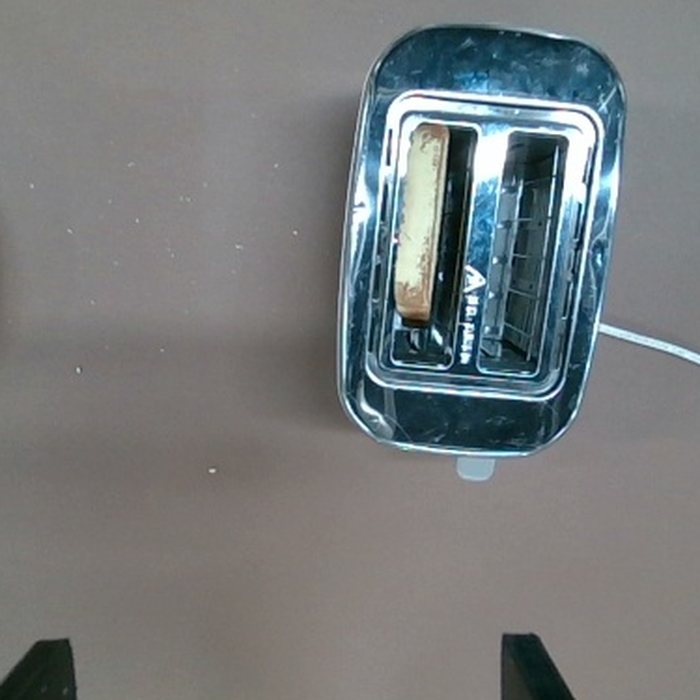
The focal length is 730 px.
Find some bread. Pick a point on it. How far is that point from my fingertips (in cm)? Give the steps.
Where the fingertips would meet: at (289, 648), depth ≈ 16.4 cm
Bread: at (422, 219), depth ≈ 41.9 cm
Ahead = object depth - fingertip depth = 41.9 - 16.4 = 25.5 cm
Right of the fingertips ≈ 6.1 cm
Down from the fingertips ≈ -15.6 cm
Distance = sqrt(ahead^2 + right^2 + down^2) = sqrt(25.5^2 + 6.1^2 + (-15.6)^2) = 30.5 cm
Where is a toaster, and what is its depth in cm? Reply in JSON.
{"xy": [482, 316], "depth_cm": 42.9}
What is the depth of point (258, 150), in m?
0.581
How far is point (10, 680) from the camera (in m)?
0.130
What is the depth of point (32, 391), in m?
0.624
